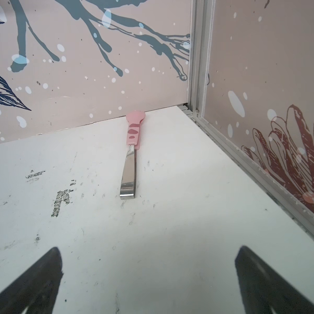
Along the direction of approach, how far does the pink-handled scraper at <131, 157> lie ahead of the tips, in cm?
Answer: It's 21.0 centimeters.
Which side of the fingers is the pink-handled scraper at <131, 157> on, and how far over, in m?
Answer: 0.028 meters to the left, more or less.
